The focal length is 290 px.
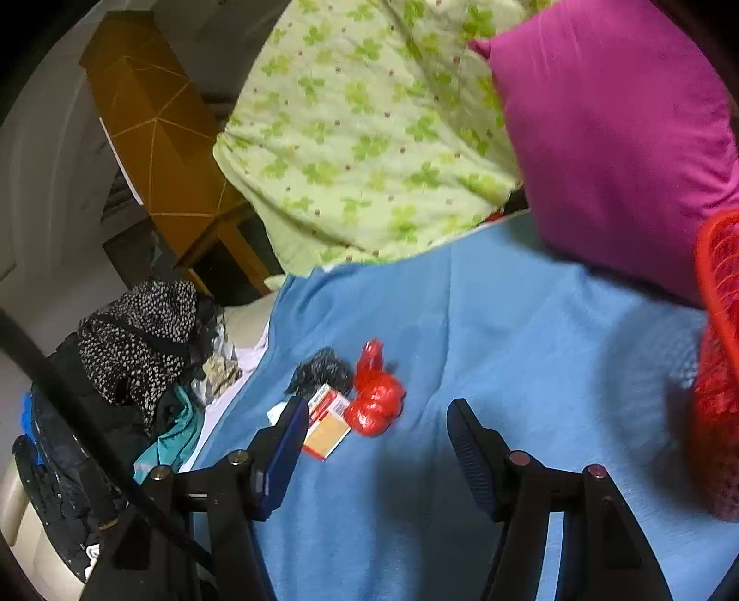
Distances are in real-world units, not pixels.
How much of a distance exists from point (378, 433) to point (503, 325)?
0.198 metres

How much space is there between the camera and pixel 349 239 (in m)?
0.877

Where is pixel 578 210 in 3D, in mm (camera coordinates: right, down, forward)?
(244, -138, 252)

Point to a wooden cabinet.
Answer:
(153, 134)

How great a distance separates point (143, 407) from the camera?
1.727 ft

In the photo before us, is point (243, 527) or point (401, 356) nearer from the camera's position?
point (243, 527)

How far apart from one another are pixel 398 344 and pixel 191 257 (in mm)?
1092

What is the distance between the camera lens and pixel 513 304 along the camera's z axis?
1.141ft

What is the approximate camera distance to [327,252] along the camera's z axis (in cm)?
101.7

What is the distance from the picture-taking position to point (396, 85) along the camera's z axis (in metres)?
0.682

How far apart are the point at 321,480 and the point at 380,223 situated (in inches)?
28.57

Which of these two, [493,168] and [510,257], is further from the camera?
[493,168]

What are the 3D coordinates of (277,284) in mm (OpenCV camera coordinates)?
(-340, -147, 953)

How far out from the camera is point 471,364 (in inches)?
12.02

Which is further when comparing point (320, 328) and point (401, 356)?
point (320, 328)

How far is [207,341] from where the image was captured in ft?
2.784

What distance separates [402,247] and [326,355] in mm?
504

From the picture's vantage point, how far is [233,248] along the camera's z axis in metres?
0.996
